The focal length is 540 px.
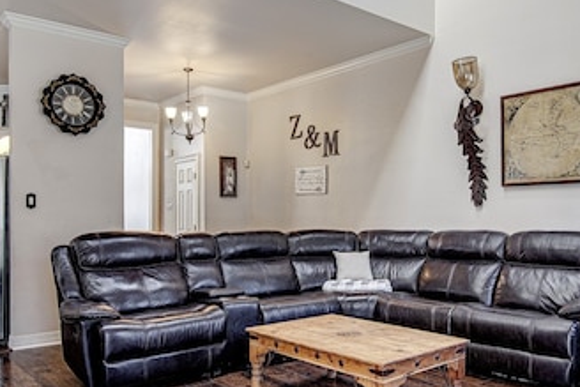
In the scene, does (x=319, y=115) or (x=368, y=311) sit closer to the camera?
(x=368, y=311)

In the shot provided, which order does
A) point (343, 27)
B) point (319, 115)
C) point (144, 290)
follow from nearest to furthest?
point (144, 290) → point (343, 27) → point (319, 115)

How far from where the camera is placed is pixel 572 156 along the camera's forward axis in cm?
433

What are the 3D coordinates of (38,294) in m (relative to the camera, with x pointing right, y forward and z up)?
(-2.22, 4.96, -0.91)

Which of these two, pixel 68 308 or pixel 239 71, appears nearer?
pixel 68 308

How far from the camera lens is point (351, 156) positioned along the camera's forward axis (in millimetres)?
6382

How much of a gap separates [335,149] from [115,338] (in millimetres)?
3816

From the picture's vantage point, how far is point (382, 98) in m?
6.02

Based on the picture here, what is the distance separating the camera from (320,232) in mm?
5539

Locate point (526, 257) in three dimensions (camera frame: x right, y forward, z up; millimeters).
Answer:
(1891, 4205, -510)

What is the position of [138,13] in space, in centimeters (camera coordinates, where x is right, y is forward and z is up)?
(-128, 489, 154)

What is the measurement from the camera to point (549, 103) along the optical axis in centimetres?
450

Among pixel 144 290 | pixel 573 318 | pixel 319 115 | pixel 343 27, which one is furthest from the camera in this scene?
pixel 319 115

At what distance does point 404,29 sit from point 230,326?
3.28m

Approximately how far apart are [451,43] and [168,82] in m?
3.72

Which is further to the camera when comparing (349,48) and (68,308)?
(349,48)

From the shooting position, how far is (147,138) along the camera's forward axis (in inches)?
340

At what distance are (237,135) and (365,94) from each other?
91.0 inches

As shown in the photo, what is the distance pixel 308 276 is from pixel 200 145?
124 inches

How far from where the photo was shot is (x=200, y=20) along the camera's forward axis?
5092 millimetres

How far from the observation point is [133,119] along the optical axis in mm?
8382

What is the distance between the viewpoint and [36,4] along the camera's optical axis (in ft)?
15.4

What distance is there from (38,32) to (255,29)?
1903mm
